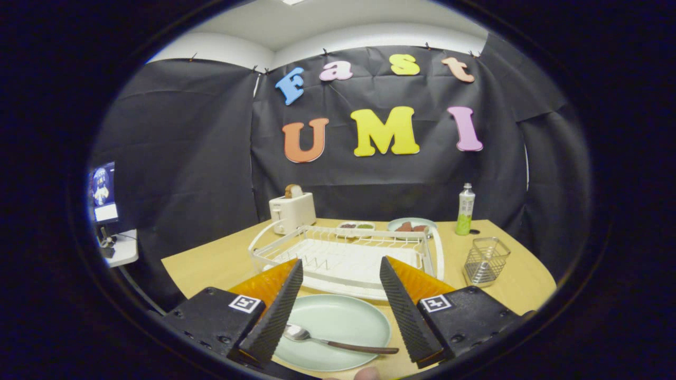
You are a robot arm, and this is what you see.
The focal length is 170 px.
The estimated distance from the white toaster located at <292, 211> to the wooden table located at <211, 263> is 383 mm.
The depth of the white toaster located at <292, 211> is 632 mm.
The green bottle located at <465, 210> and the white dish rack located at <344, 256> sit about 470 mm from each other.
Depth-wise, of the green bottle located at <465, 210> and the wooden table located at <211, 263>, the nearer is the wooden table.
